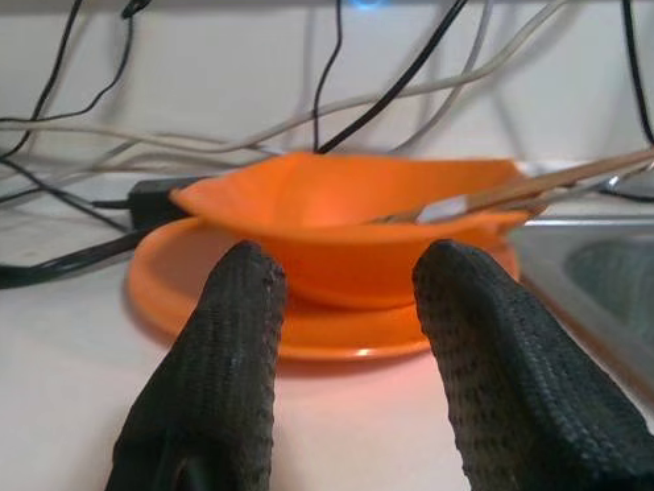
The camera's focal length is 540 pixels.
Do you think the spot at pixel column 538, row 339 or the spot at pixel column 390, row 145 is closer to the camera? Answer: spot at pixel column 538, row 339
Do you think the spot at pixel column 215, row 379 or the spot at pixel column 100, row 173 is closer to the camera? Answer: spot at pixel column 215, row 379
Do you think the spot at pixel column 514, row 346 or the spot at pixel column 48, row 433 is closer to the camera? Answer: spot at pixel column 514, row 346
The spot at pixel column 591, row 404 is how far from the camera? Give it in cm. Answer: 6.1
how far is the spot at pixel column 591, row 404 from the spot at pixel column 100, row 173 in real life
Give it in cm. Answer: 48.7
